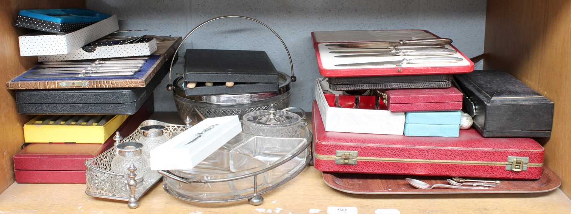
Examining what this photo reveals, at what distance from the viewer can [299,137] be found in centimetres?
101

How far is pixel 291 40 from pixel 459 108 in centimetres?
56

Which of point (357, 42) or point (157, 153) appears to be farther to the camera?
point (357, 42)

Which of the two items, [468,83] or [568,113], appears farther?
[468,83]

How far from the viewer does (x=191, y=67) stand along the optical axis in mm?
1061

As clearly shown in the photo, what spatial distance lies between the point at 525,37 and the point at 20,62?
3.38ft

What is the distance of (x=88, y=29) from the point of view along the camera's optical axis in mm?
1044

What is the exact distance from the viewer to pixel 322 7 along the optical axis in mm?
1321

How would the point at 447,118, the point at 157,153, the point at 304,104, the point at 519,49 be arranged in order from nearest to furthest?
the point at 157,153 < the point at 447,118 < the point at 519,49 < the point at 304,104

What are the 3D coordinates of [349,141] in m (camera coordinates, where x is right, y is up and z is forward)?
(0.12, -0.06, 0.91)

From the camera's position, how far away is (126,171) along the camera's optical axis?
891mm

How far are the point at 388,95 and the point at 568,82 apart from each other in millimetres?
312

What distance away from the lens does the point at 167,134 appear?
108cm

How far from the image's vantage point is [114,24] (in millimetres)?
1229

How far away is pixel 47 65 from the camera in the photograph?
1.02 metres

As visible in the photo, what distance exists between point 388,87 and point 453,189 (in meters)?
0.22

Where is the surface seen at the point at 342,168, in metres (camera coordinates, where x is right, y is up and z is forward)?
(0.10, -0.11, 0.92)

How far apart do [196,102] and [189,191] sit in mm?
293

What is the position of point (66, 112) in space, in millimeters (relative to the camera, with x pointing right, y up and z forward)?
(-419, -11, 956)

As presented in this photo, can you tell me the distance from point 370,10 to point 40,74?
81 cm

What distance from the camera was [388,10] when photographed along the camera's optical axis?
1328mm

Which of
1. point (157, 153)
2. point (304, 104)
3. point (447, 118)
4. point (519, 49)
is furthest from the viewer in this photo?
point (304, 104)
